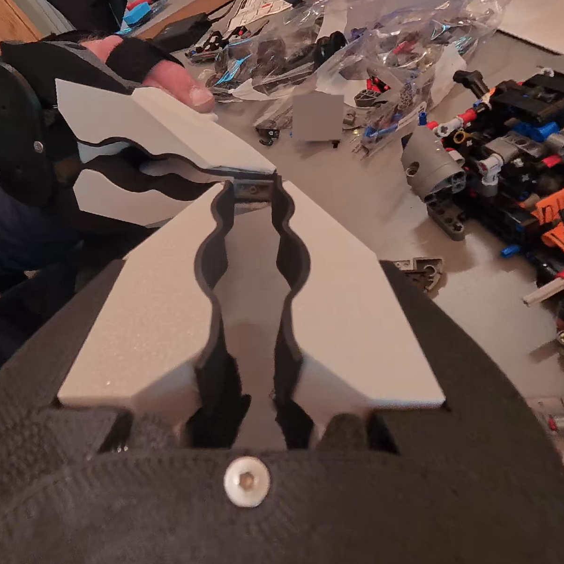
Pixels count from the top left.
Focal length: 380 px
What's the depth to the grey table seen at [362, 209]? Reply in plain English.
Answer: In this image, the depth of the grey table seen at [362, 209] is roughly 0.267 meters.
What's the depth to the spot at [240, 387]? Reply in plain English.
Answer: In this image, the depth of the spot at [240, 387] is roughly 0.230 meters.
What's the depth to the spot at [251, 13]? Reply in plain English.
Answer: In this image, the depth of the spot at [251, 13] is roughly 0.570 meters.
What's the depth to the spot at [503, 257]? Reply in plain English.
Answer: In this image, the depth of the spot at [503, 257] is roughly 0.208 meters.
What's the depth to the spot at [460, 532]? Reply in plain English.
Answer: In this image, the depth of the spot at [460, 532] is roughly 0.053 meters.
